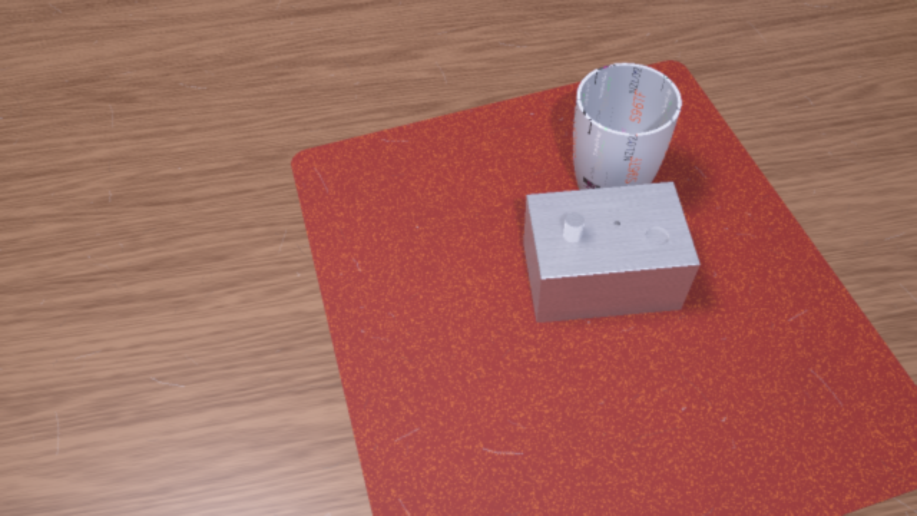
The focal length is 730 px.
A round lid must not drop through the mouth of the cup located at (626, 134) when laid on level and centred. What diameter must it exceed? 6.6 centimetres
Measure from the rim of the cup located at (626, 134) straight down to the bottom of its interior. 8.7 centimetres
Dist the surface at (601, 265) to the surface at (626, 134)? 9.0 centimetres
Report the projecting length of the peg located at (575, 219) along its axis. 1.7 centimetres
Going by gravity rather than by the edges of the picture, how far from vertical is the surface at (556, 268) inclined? 89 deg
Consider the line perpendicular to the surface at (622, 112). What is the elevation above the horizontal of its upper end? 4 deg
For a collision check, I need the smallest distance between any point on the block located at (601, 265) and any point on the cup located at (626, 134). 1.4 centimetres
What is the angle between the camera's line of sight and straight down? 34 deg
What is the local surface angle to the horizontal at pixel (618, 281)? 90 deg
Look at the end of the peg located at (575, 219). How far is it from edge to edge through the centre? 1.2 centimetres
